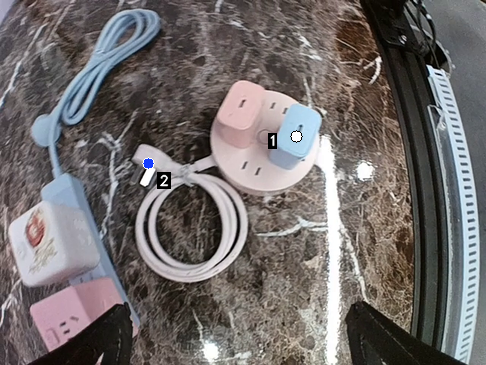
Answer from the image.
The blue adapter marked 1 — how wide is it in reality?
~28 millimeters

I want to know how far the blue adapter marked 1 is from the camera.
~190 millimeters

